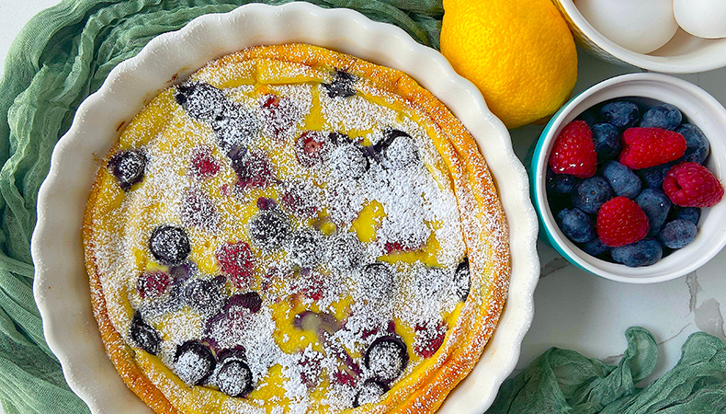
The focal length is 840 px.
1. Estimate the actual length of the fresh blueberry seen at (x=638, y=253).
(1) 4.1 cm (2) 8.2 cm (3) 2.0 cm
(3) 2.0 cm
2. Can u tell how long the baked blueberry seen at (x=202, y=101) is
2.2 cm
3. From the image, estimate how long the fresh raspberry seen at (x=651, y=147) really is.
(1) 2.6 cm (2) 4.8 cm
(1) 2.6 cm
